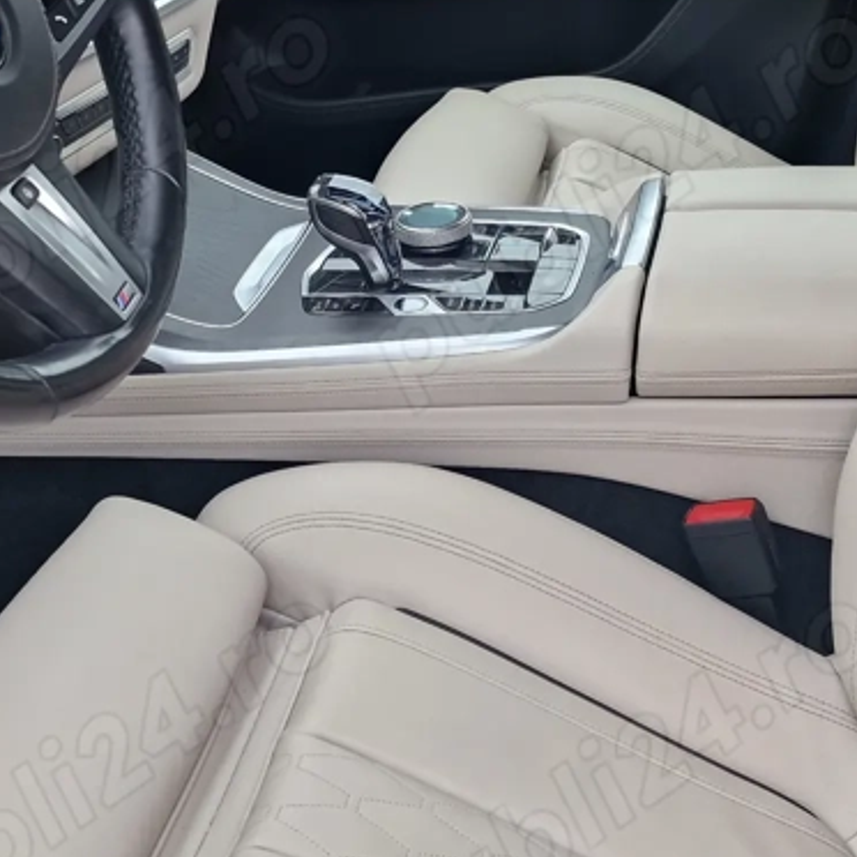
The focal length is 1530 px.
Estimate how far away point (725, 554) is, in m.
0.939
